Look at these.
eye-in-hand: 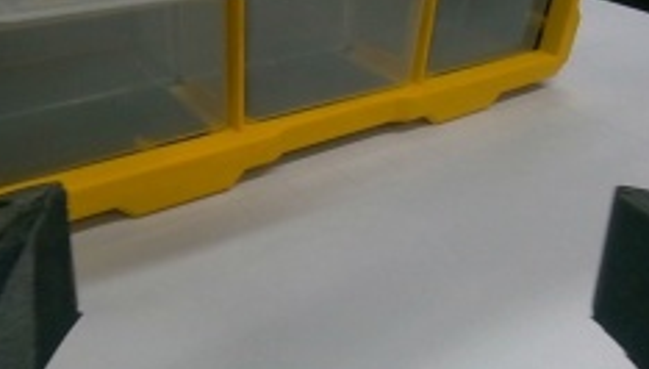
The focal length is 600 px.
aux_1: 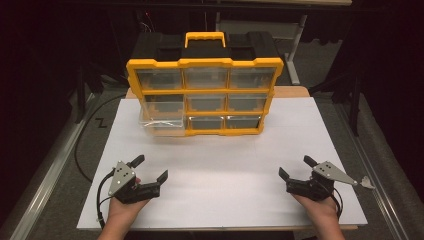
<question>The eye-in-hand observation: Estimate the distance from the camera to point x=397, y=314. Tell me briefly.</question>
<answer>Around 8.9 inches.</answer>
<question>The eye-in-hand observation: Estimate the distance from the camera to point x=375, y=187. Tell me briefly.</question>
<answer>Approximately 12.0 inches.</answer>
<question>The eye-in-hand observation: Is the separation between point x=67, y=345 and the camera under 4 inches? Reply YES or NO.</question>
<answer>NO</answer>
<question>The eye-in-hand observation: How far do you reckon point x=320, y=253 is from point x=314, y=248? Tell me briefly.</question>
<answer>Somewhere around 0.2 inches.</answer>
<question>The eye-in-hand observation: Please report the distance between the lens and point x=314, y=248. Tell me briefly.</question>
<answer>10.2 inches or so.</answer>
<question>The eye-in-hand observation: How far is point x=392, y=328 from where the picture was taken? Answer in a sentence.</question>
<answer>It's about 8.7 inches away.</answer>
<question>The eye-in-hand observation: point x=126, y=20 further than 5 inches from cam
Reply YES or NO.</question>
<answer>YES</answer>
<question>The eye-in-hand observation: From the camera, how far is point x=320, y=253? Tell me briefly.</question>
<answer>Around 10.0 inches.</answer>
